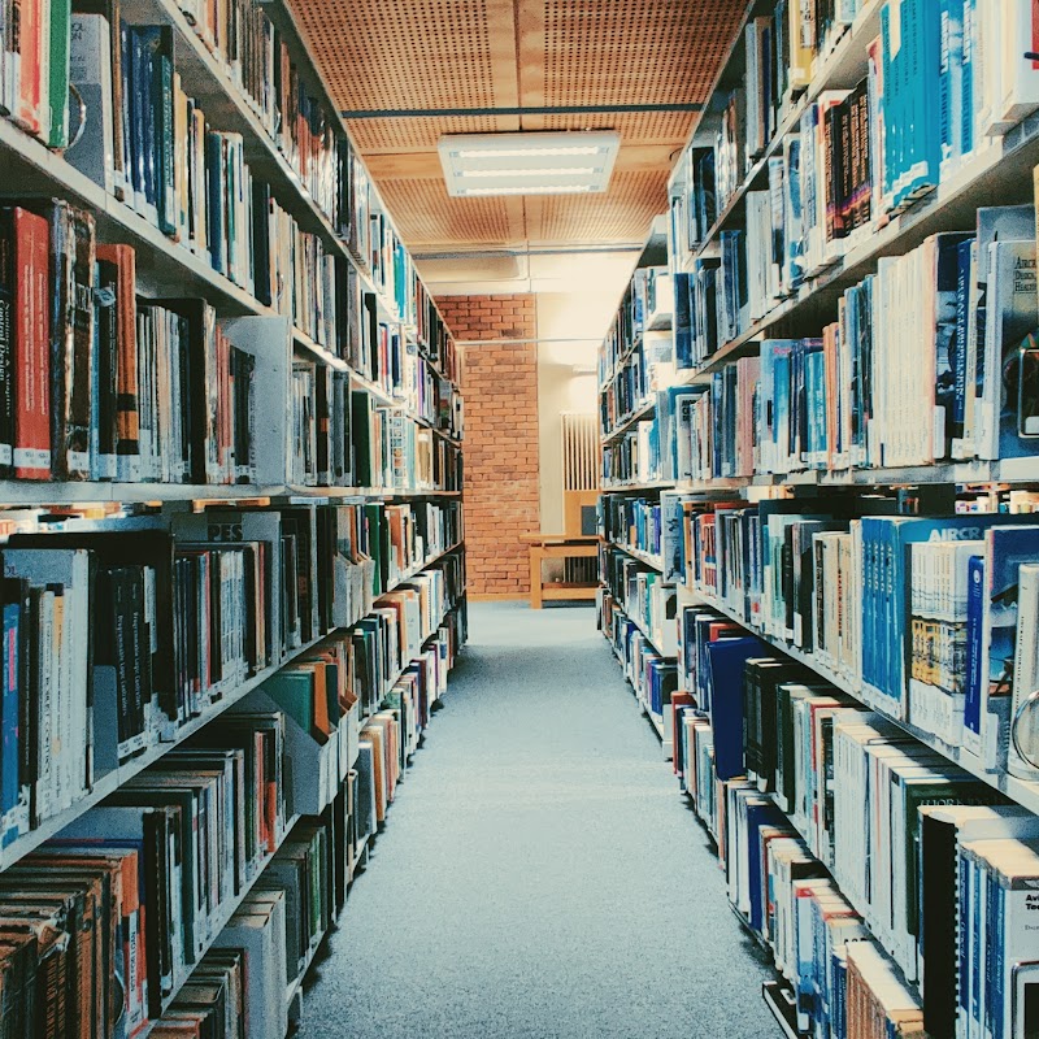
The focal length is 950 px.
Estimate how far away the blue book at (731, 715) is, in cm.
251.2
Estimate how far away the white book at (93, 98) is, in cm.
125.8
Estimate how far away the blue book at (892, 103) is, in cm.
141.3
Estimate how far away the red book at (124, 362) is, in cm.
130.9
